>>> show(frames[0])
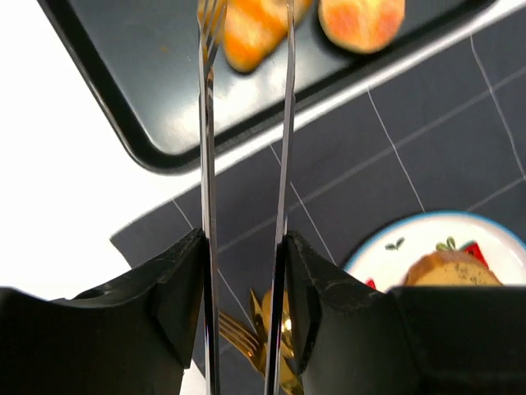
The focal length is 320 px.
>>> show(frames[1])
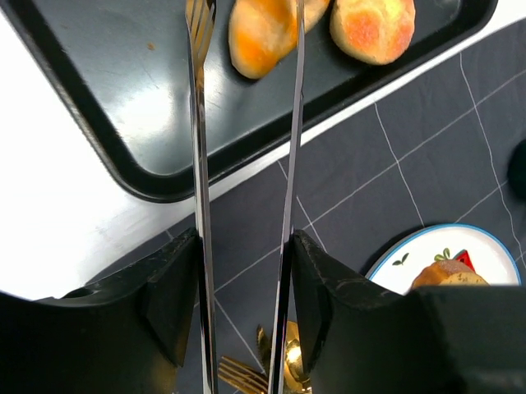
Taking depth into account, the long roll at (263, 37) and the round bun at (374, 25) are three inches apart.
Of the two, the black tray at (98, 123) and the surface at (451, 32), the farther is the surface at (451, 32).
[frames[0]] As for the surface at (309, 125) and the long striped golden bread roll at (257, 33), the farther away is the surface at (309, 125).
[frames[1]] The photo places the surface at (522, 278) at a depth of fourteen inches.
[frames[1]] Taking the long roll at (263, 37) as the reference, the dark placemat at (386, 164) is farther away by three inches.
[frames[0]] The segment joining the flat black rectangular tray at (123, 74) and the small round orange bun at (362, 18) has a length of eight inches.
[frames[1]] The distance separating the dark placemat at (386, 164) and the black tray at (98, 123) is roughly nine inches.
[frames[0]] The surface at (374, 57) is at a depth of eleven inches.
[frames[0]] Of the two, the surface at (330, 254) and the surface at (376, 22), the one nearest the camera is the surface at (376, 22).
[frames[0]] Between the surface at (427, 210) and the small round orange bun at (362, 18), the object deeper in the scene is the surface at (427, 210).
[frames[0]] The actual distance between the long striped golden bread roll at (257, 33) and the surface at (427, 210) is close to nine inches.
